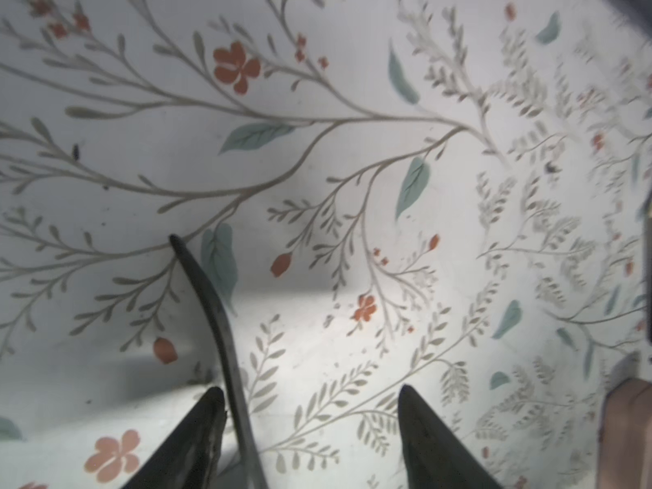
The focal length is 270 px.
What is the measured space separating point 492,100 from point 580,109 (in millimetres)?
93

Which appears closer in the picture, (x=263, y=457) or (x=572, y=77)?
(x=263, y=457)

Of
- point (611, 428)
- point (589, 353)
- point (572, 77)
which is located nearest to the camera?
point (572, 77)

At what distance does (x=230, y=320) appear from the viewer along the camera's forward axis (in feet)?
0.337

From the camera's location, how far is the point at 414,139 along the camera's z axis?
135 millimetres

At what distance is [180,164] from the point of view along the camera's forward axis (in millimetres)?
89

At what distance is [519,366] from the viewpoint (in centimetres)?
20.2

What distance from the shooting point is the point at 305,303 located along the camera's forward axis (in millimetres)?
117

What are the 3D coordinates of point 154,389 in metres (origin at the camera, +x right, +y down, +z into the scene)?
(-0.061, 0.048, 0.093)

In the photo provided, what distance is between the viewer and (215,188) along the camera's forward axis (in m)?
0.095

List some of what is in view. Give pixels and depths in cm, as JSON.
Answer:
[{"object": "thin black strap", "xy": [209, 304], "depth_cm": 9.8}]

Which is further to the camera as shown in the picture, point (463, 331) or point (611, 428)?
point (611, 428)

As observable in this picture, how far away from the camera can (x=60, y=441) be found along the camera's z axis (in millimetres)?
81

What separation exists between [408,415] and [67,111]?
13.2cm

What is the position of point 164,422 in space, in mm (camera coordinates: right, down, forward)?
(-59, 60, 96)

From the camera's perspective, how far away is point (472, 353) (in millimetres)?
176

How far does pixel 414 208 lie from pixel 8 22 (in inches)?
5.96

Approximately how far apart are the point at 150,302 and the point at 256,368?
47mm
